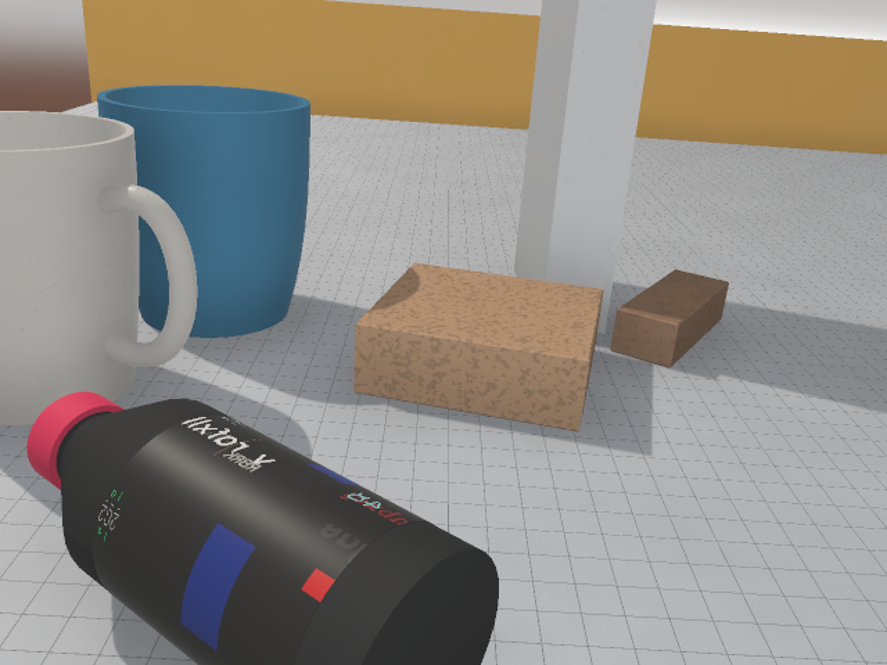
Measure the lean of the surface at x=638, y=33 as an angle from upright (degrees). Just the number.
0
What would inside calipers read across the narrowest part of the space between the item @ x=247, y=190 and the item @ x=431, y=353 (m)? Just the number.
0.056
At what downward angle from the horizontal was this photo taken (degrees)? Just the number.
23
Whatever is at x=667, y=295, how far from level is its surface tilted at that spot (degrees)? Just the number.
0
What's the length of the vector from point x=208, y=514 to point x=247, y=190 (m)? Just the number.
0.216
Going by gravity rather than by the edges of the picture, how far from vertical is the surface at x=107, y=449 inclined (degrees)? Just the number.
55
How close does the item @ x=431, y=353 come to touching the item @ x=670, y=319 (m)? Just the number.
0.008
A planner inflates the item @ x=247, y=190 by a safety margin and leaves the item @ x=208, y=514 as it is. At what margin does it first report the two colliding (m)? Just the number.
0.126
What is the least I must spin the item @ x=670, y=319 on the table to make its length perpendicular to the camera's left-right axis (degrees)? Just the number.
32
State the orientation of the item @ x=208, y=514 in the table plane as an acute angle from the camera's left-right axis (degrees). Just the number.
38
